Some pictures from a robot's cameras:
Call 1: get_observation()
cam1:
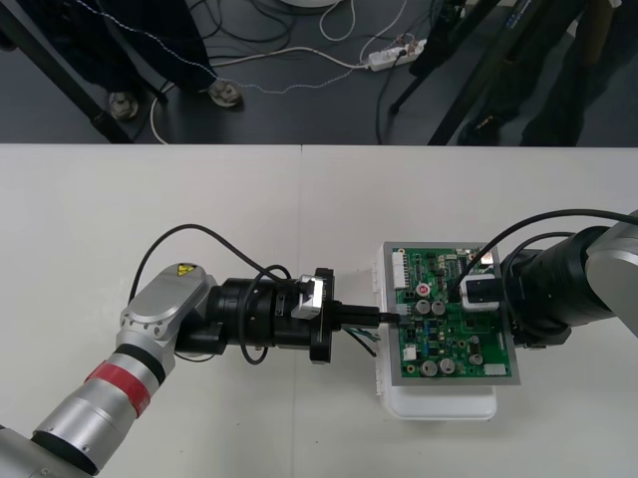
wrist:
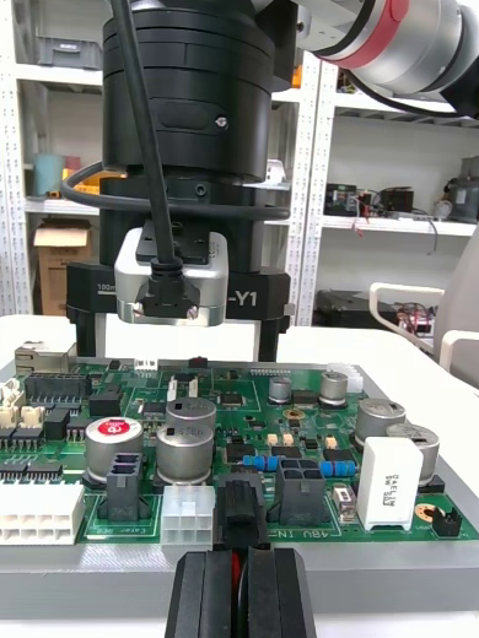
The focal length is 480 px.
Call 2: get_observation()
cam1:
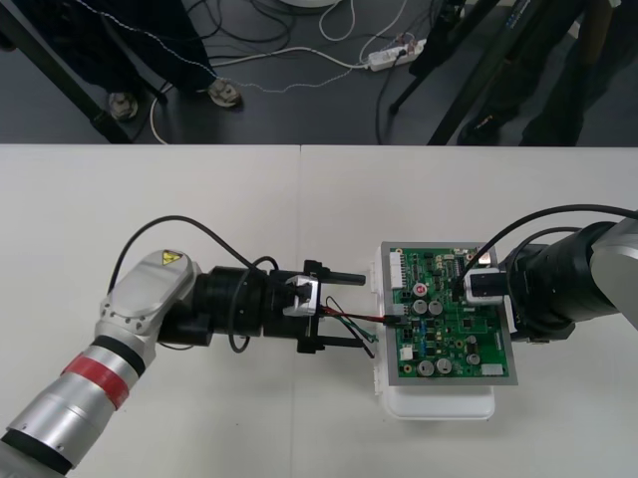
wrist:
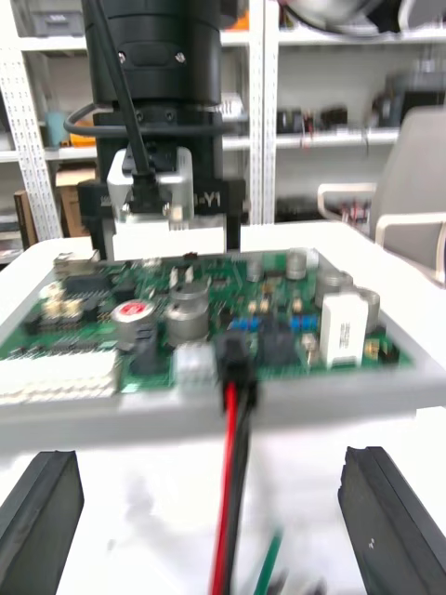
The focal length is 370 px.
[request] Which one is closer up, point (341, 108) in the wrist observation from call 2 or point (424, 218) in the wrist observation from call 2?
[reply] Point (424, 218) in the wrist observation from call 2.
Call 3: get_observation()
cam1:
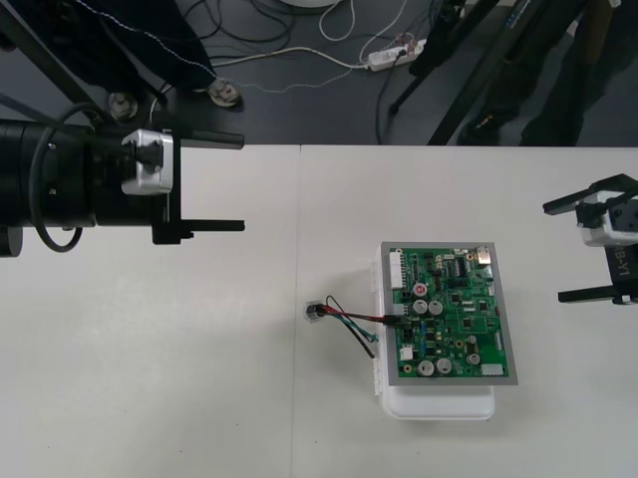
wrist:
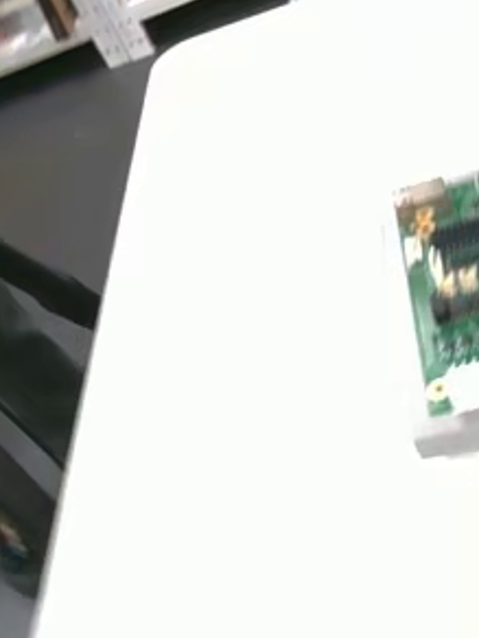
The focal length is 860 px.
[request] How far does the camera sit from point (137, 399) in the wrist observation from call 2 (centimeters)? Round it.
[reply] 14 cm.
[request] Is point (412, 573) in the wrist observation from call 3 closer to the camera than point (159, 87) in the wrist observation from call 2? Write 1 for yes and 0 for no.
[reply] 0
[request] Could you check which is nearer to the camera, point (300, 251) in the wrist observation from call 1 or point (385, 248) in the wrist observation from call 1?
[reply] Point (300, 251) in the wrist observation from call 1.
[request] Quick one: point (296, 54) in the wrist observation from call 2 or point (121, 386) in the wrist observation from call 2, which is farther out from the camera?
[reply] Point (296, 54) in the wrist observation from call 2.
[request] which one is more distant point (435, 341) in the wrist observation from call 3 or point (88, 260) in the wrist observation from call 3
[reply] Point (88, 260) in the wrist observation from call 3.
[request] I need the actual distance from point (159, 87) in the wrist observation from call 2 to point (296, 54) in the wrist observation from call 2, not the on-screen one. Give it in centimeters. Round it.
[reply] 264 cm.
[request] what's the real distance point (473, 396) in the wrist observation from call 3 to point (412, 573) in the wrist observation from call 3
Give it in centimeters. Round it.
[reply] 17 cm.
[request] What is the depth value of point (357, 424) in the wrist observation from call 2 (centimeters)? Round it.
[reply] 16 cm.
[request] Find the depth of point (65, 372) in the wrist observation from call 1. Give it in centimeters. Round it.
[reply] 25 cm.
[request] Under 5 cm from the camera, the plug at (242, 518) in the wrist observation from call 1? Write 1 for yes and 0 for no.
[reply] 0
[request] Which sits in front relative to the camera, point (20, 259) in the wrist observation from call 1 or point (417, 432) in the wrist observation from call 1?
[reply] Point (417, 432) in the wrist observation from call 1.
